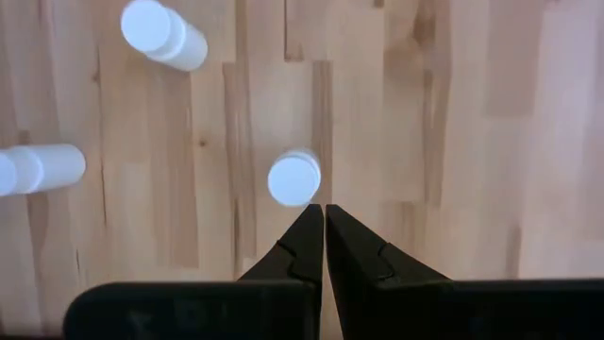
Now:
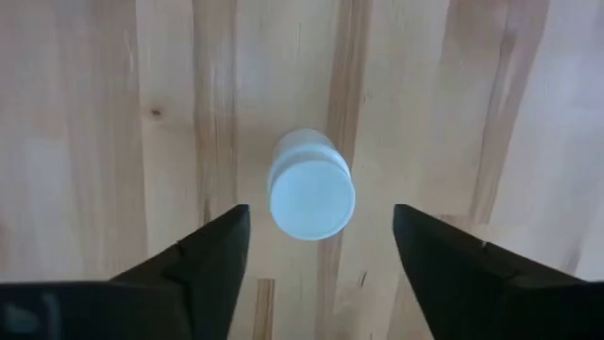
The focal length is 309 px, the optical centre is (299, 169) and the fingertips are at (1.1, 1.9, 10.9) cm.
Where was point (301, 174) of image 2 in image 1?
[284, 167]
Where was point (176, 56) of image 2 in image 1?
[214, 108]
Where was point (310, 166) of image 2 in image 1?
[288, 161]
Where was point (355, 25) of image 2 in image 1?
[323, 79]
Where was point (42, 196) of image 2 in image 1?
[132, 202]
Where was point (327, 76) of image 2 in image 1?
[309, 112]
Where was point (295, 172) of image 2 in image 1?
[280, 166]
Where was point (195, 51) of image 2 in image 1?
[226, 104]
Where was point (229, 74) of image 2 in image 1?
[247, 115]
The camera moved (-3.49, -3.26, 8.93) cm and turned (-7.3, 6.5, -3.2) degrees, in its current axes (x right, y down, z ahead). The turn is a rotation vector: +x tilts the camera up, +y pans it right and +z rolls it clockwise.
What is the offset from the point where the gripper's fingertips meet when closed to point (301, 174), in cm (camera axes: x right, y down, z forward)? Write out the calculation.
Same point in image 1: (284, 167)
Lens distortion: small
Without the rotation = (284, 167) rotated by (7.3, -6.5, 3.2) degrees = (249, 125)
Shift in x = 249 - 301 = -52 px
Pixels from centre = 249 - 299 = -50 px
Depth = (focal length × move right - pixels from centre × move ahead) / shift = (309 × (-3.49) - (-50) × 8.93) / (-52) = (-1078.41 - (-446.5)) / (-52) = -631.91 / (-52) = 12.2 cm
Right of the camera = (x - centre x) × depth / focal length = (301 - 299) × 12.2 / 309 = 0.1 cm
Down from the camera = (y - centre y) × depth / focal length = (174 - 169) × 12.2 / 309 = 0.2 cm
From the fingertips = (right, down, depth) - fingertips = (0.1, 0.2, 12.2) - (1.1, 1.9, 10.9) = (-1.0, -1.7, 1.3) cm
Between the fingers? no
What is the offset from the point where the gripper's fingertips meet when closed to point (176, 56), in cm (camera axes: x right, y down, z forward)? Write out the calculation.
Same point in image 1: (214, 108)
Lens distortion: small
Without the rotation = (214, 108) rotated by (7.3, -6.5, 3.2) degrees = (176, 56)
Shift in x = 176 - 176 = 0 px, too small to triangulate
Depth ≈ 17.6 cm
Right of the camera = (x - centre x) × depth / focal length = (176 - 299) × 17.6 / 309 = -7.0 cm
Down from the camera = (y - centre y) × depth / focal length = (56 - 169) × 17.6 / 309 = -6.4 cm
From the fingertips = (right, down, depth) - fingertips = (-7.0, -6.4, 17.6) - (1.1, 1.9, 10.9) = (-8.1, -8.3, 6.7) cm
Between the fingers? no
